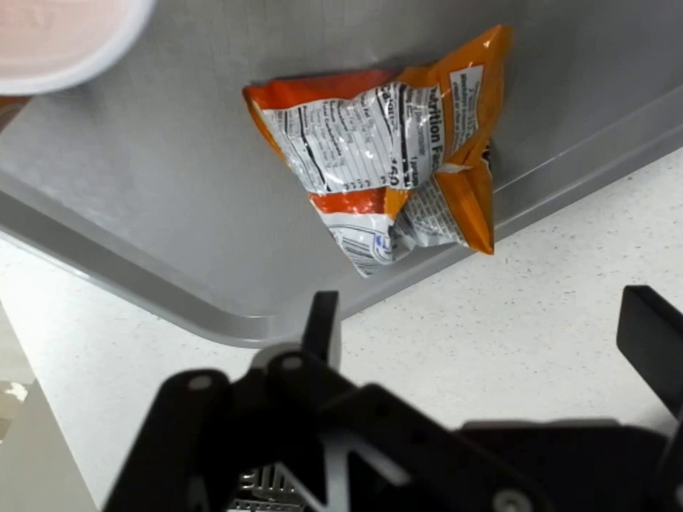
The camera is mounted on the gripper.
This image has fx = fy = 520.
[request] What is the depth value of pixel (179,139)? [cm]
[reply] around 27.0 cm
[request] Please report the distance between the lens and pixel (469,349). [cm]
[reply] around 40.5 cm
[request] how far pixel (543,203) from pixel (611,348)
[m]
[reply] around 0.195 m
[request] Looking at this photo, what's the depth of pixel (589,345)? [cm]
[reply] around 39.0 cm
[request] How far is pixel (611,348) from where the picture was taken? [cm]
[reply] around 39.1 cm
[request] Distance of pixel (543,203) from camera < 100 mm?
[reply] no
